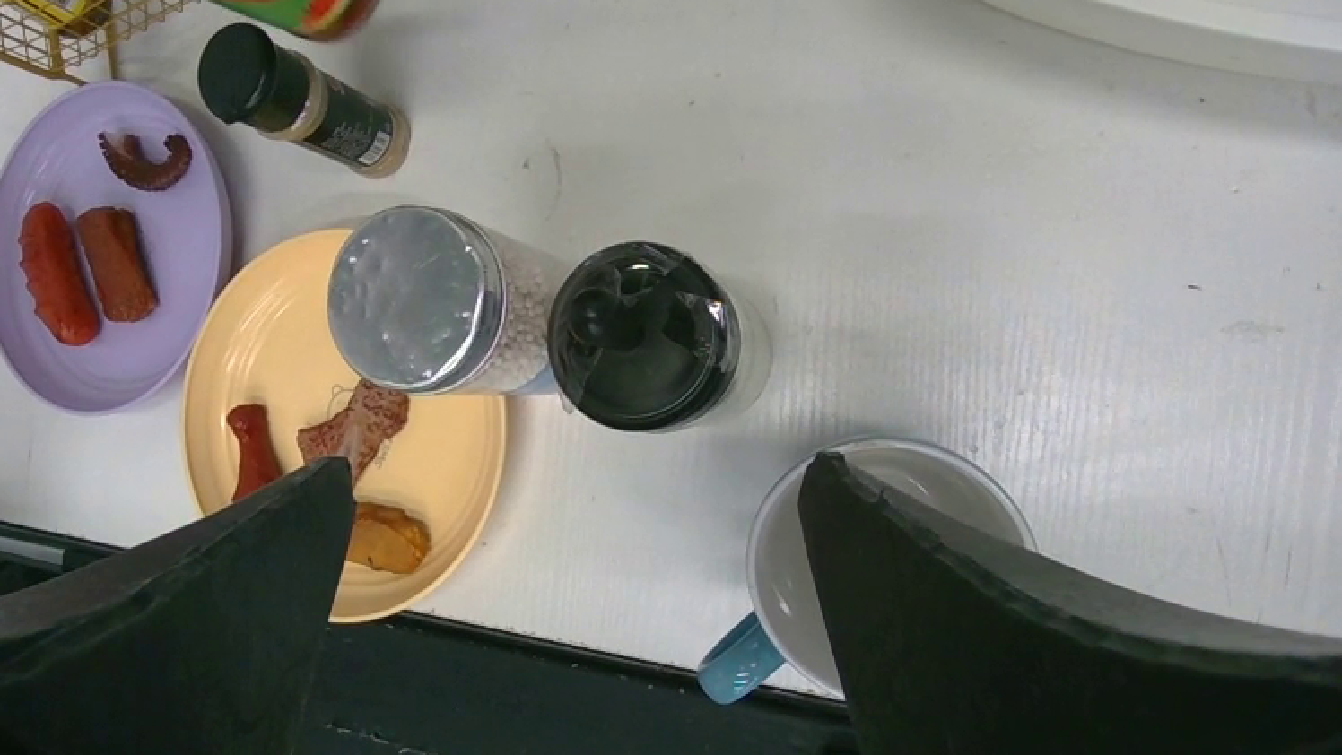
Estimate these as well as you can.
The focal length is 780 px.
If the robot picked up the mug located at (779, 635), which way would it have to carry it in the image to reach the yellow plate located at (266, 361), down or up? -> Up.
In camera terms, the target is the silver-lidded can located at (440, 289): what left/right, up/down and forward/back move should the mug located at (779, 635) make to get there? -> 10.3 cm left / 10.6 cm up / 0.9 cm back.
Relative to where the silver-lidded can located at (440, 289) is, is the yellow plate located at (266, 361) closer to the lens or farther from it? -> Farther.
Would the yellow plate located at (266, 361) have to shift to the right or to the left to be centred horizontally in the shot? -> Right.
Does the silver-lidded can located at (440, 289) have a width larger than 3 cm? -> Yes.
